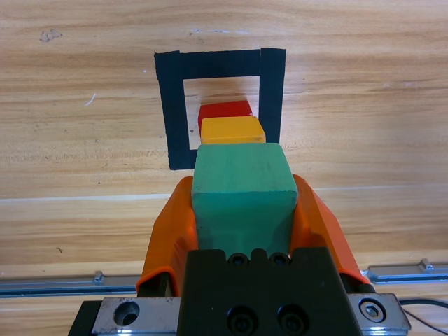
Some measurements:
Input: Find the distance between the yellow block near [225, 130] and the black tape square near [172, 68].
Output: 3.4 inches
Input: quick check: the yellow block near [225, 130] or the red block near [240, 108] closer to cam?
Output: the yellow block
